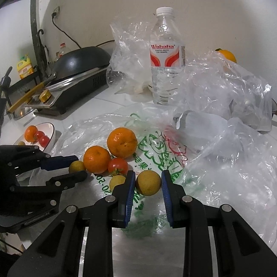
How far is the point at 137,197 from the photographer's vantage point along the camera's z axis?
0.150 m

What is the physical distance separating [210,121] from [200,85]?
0.050 metres

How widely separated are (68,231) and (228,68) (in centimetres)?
21.1

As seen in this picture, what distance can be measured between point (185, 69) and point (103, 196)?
0.213m

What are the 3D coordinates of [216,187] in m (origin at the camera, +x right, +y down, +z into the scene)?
(0.079, 0.051, 0.111)

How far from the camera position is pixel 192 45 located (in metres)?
0.389

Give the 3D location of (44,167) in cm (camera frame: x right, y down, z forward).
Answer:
(-13.1, 3.9, 14.4)

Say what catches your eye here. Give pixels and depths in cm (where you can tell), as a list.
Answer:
- Wahaha water bottle [166,57]
- oil bottle [25,68]
- orange [226,55]
- dark wok [81,59]: 40.6 cm

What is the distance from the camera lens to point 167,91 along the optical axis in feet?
0.750

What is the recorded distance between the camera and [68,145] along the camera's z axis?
196 mm

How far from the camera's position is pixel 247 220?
0.252 feet

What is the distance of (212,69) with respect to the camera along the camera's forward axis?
5.29 inches

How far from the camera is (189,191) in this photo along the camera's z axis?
0.434 ft

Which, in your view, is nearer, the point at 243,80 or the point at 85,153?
the point at 243,80

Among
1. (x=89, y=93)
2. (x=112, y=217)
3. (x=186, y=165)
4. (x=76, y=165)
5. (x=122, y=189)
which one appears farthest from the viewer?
(x=89, y=93)

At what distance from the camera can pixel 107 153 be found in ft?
0.597

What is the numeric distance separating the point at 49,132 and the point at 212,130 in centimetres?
33.0

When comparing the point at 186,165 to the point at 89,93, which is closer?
the point at 186,165
